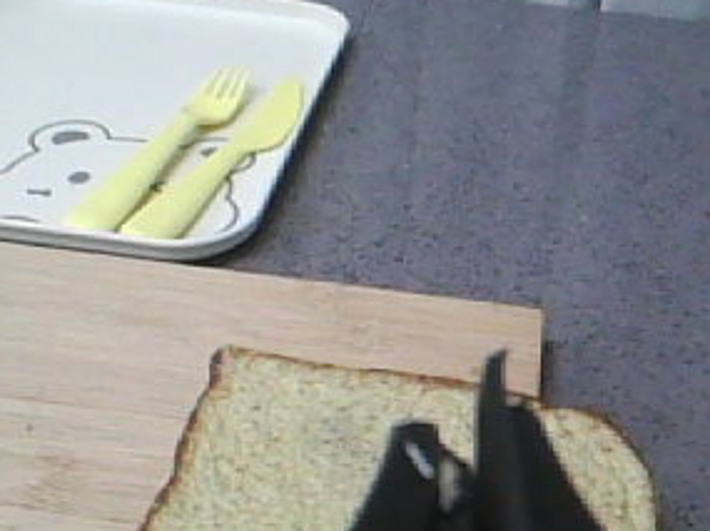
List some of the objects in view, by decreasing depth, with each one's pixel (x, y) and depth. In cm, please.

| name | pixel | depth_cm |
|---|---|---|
| yellow fork | [222, 95] | 61.9 |
| yellow knife | [272, 118] | 60.7 |

